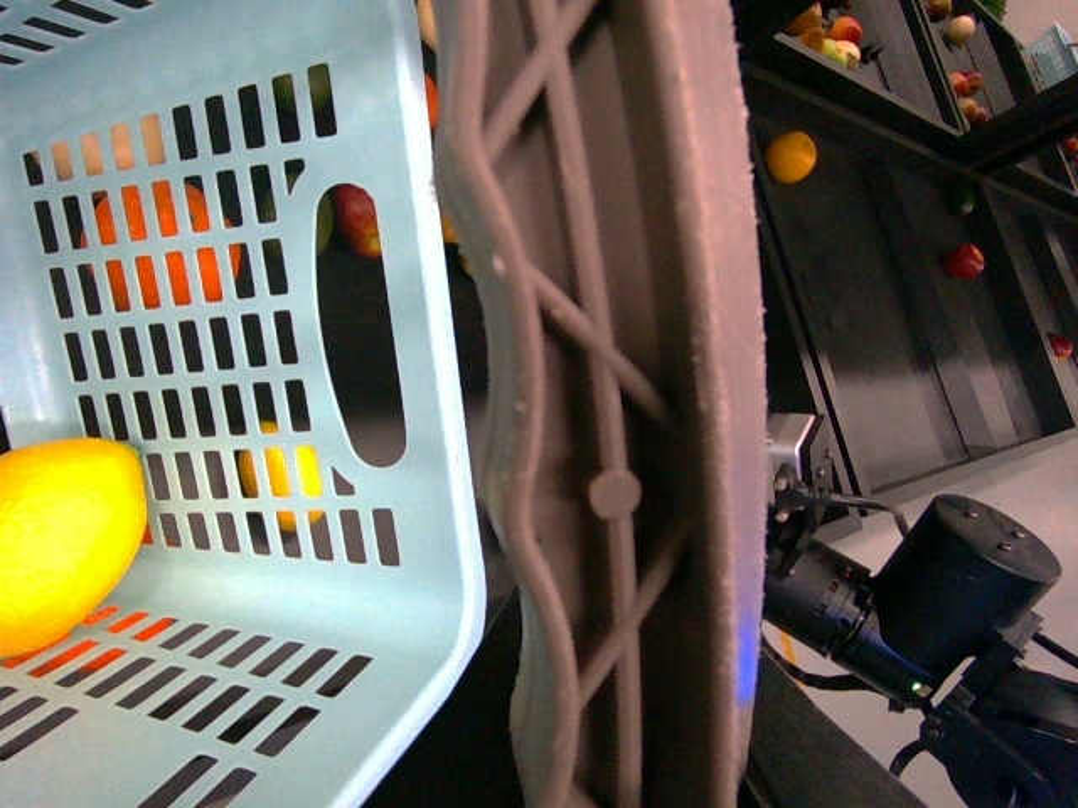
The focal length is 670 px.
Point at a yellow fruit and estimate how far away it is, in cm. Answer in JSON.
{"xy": [58, 539], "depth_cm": 25.4}
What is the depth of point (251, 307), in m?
0.268
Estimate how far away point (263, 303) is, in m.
0.266
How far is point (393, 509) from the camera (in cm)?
25.6
